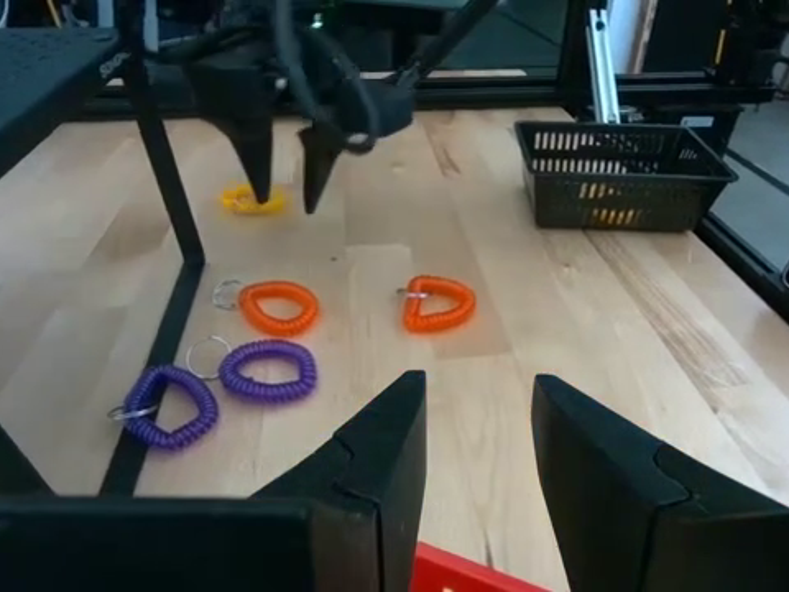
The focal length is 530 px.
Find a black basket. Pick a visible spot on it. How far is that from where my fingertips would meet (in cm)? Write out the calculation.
Where the fingertips would meet: pixel (474, 393), depth ≈ 11.0 cm
Black basket: pixel (623, 178), depth ≈ 39.4 cm
Ahead = object depth - fingertip depth = 39.4 - 11.0 = 28.4 cm
Right of the fingertips ≈ 13.7 cm
Down from the fingertips ≈ -11.0 cm
Distance = sqrt(ahead^2 + right^2 + down^2) = sqrt(28.4^2 + 13.7^2 + (-11.0)^2) = 33.4 cm
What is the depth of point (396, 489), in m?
0.07
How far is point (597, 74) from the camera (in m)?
0.60
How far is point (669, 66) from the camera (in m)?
0.75
